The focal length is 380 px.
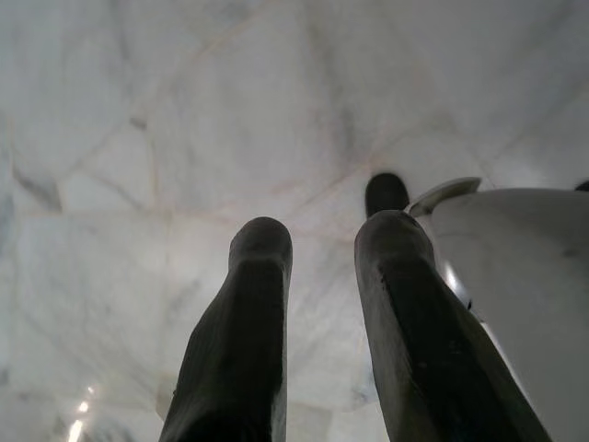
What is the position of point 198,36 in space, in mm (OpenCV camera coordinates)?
(-157, -289, 592)

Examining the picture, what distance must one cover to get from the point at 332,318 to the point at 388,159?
280 mm

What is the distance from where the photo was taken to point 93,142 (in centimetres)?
64.8

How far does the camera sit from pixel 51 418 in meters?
0.782

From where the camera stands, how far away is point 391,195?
591 mm

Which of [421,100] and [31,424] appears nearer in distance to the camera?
[421,100]

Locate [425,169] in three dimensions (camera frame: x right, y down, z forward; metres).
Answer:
(0.198, -0.076, 0.582)

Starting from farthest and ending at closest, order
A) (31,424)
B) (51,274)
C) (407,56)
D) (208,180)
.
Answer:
(31,424), (51,274), (208,180), (407,56)

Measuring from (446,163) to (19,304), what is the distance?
32.74 inches

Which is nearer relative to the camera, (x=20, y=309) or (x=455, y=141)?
(x=455, y=141)

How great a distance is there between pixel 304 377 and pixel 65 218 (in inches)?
20.41

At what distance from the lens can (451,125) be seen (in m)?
0.567

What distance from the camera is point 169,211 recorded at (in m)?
0.650

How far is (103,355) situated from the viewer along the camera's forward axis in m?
0.726

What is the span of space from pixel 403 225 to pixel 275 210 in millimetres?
537

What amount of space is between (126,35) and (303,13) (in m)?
0.290

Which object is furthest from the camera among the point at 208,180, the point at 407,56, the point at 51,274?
the point at 51,274

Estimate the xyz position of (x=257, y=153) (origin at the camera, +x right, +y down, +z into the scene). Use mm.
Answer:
(-66, -107, 611)

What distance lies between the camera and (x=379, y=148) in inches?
23.02

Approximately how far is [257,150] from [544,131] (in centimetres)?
43.5

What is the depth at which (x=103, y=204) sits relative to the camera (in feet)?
2.185

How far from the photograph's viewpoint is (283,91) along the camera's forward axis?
1.931 ft

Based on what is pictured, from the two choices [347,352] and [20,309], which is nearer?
[347,352]
